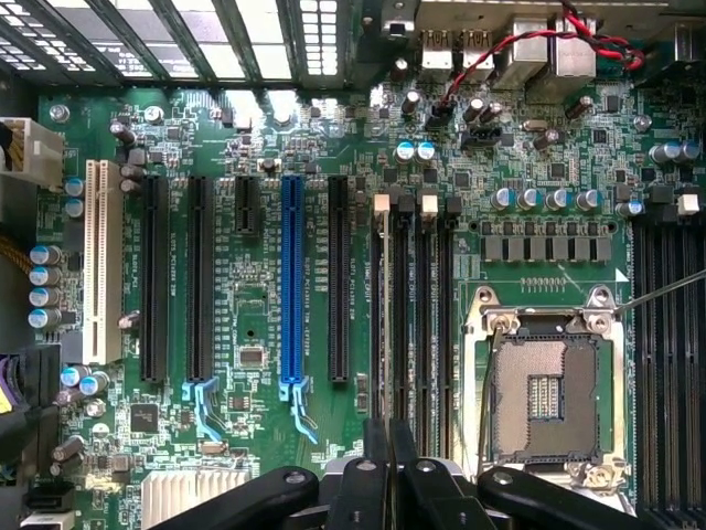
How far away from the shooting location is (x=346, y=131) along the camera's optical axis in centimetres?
20.1

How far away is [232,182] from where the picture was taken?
198mm

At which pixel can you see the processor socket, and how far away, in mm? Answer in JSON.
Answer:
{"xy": [547, 392], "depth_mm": 200}

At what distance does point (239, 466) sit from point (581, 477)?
156 mm

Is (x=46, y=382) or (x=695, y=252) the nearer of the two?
(x=46, y=382)

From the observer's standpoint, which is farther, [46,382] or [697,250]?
[697,250]

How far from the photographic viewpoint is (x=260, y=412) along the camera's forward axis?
195mm

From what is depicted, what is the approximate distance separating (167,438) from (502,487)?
0.495ft

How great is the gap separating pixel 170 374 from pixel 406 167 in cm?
14.3

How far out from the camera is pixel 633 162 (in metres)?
0.205

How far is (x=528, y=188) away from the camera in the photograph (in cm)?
20.3

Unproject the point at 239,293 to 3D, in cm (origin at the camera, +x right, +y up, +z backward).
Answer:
(-5.1, -1.0, -19.7)

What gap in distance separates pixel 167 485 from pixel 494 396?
0.151 meters

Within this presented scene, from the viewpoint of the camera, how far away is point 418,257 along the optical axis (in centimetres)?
19.8

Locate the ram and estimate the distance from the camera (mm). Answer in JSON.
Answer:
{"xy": [387, 299], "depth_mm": 191}

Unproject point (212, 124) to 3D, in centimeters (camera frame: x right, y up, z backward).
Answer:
(-6.4, 6.7, -19.8)

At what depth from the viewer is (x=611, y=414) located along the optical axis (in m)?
0.201

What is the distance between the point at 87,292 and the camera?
0.589 feet
